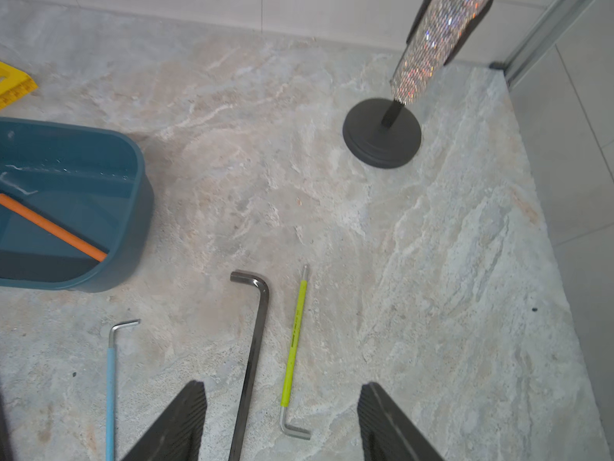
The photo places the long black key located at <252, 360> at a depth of 0.26 metres.
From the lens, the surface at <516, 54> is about 0.51 metres away.
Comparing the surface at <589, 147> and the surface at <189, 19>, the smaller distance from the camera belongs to the surface at <589, 147>.
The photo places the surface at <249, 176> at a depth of 0.36 metres.
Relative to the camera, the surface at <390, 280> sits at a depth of 0.33 metres.
